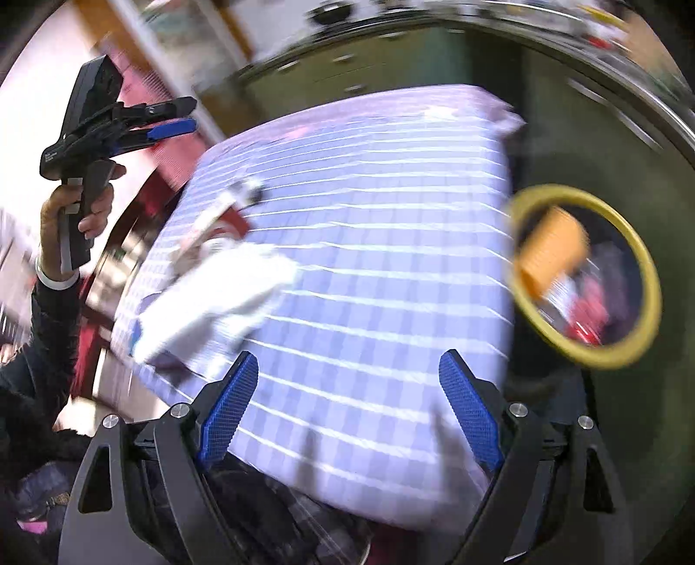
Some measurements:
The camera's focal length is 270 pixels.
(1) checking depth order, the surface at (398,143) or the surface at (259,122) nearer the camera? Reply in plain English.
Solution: Pretty sure it's the surface at (398,143).
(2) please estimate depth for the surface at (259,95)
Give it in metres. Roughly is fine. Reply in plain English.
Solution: Depth: 1.3 meters.
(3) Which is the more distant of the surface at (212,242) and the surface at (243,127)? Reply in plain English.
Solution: Looks like the surface at (243,127).
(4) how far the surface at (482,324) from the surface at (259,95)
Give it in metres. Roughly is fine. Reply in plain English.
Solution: Approximately 1.8 meters.
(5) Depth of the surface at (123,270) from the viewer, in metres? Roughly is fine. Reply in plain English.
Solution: 2.1 meters.
